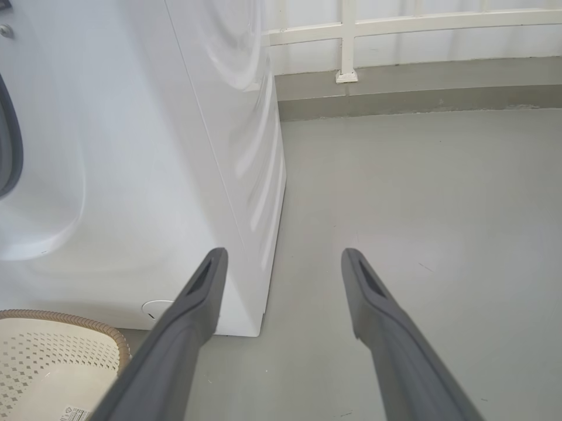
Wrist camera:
<question>How far is point (335, 111) to point (386, 358) in mm? Just the number.</question>
<answer>1031</answer>
<question>How far is point (355, 74) to point (389, 376) in mm? Just the number.</question>
<answer>1148</answer>
<question>How far is point (339, 84) to point (154, 225) in mm? Just the number.</question>
<answer>964</answer>
<question>Tell me how far into the scene point (335, 111) sits, measured from the camera. (in mm) Just the number.</question>
<answer>1017</answer>
<question>Range to point (154, 225) in mm? Just the number.</question>
<answer>275</answer>
